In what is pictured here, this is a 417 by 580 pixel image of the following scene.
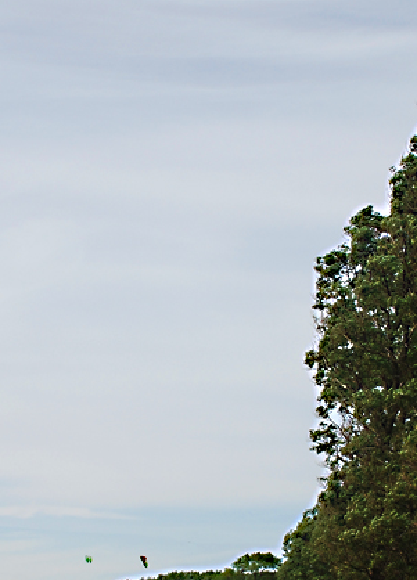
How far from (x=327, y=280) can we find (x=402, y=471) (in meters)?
8.28

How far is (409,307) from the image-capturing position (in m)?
28.2

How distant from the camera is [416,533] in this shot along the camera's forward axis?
26.6 meters

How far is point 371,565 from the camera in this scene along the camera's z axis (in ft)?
91.9

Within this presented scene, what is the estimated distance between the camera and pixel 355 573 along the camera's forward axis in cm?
3072

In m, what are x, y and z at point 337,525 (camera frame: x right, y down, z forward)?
(4.89, 8.91, 31.90)

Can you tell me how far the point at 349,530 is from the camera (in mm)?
26909

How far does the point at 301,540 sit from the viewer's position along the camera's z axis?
65260 millimetres

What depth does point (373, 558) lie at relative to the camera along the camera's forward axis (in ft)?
90.1

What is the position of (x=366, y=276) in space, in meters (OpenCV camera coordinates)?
(5.35, -0.42, 29.53)

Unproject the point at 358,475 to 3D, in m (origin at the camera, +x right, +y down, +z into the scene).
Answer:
(5.06, 6.28, 28.67)

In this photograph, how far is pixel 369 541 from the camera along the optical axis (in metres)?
26.9

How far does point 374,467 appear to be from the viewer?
95.0 feet
